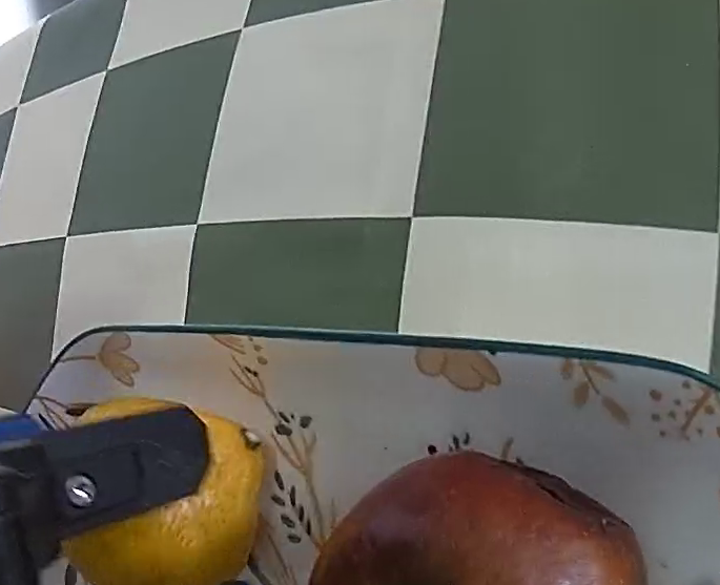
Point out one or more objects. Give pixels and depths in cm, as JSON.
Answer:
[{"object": "green-and-cream checkered table", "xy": [575, 119], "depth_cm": 15.8}, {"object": "flowered white plate", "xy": [563, 415], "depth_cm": 12.8}, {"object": "yellow pear", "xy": [177, 551], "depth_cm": 13.7}]

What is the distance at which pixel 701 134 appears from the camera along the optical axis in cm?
14.2

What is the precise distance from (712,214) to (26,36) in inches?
14.07

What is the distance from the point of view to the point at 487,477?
0.336 feet

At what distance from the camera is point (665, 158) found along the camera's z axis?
0.477 feet

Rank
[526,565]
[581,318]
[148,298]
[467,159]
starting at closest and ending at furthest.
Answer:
1. [526,565]
2. [581,318]
3. [467,159]
4. [148,298]

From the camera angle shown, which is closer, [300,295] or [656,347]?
[656,347]

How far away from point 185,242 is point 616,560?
6.73 inches

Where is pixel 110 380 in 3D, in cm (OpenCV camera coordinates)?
(-8.2, 2.5, 20.0)

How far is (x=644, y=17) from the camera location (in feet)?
0.504

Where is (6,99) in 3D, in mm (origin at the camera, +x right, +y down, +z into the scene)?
(-201, -114, 314)

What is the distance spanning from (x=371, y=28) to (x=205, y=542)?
0.509 ft

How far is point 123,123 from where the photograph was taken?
0.816 ft

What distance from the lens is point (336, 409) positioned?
15.9 cm

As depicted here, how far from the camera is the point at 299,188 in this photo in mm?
196

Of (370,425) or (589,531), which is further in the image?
(370,425)

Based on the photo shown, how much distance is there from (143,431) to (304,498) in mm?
68

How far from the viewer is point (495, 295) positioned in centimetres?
16.0
